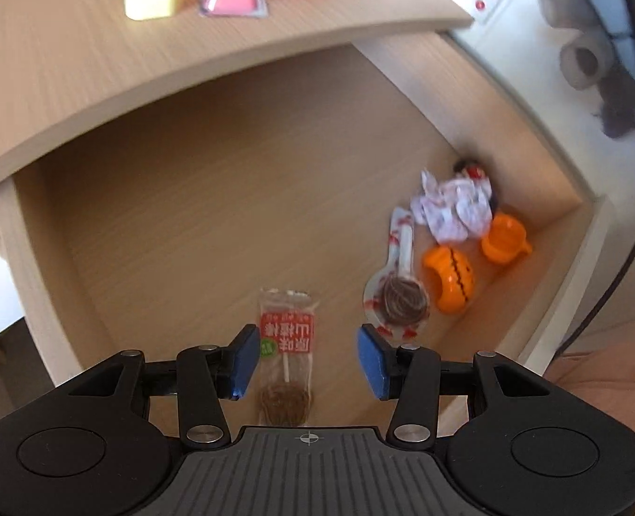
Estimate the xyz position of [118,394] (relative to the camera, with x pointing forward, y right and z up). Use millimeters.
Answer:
(68, -46, -32)

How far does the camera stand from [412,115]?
359 mm

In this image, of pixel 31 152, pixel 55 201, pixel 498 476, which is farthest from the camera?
pixel 55 201

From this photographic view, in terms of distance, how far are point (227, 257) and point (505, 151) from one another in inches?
11.81

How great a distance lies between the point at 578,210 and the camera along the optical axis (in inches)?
11.37

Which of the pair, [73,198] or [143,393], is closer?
[143,393]

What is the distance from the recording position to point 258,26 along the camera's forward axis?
0.604 ft

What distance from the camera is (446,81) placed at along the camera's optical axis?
32.7cm

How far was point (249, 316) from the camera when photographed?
0.795ft

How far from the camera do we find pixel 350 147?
1.041ft

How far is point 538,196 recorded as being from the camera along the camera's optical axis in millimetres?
323

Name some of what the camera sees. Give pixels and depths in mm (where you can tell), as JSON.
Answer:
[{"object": "open wooden drawer", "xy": [194, 199], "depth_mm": 255}, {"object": "crumpled white wrapper", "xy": [453, 209], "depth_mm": 312}, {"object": "orange pumpkin toy", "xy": [448, 279], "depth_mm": 290}, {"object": "orange cup", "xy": [505, 239], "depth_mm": 320}, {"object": "wrapped brown lollipop", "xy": [399, 299], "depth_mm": 280}, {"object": "red label", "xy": [289, 346]}]

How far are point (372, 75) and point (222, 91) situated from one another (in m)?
0.175

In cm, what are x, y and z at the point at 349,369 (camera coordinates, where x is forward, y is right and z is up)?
(25.9, 2.5, -8.5)

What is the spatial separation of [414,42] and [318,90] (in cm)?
12.5

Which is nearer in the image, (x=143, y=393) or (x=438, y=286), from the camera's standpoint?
(x=143, y=393)

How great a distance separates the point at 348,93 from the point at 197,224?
0.215 meters

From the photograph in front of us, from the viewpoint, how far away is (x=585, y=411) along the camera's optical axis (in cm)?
5.7
